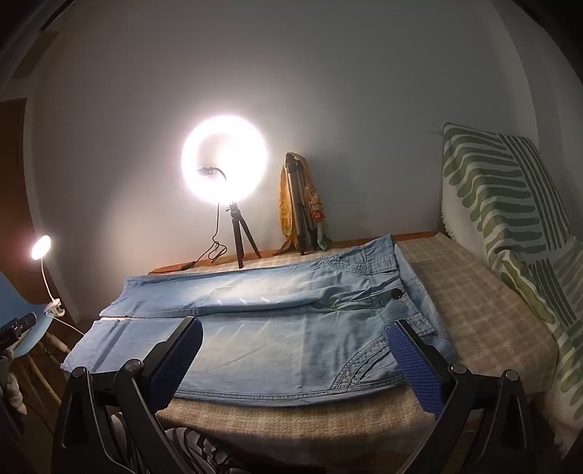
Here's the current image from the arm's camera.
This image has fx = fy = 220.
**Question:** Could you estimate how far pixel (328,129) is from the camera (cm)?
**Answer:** 64.5

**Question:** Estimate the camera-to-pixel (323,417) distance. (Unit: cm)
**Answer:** 24.6

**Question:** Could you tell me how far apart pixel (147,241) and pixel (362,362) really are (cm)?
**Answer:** 96.9

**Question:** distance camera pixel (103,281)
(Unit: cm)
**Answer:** 102.8

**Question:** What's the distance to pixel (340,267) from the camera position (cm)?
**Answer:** 59.3

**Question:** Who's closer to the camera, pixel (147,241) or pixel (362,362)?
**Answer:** pixel (362,362)

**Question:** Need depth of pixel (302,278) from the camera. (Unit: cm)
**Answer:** 58.6

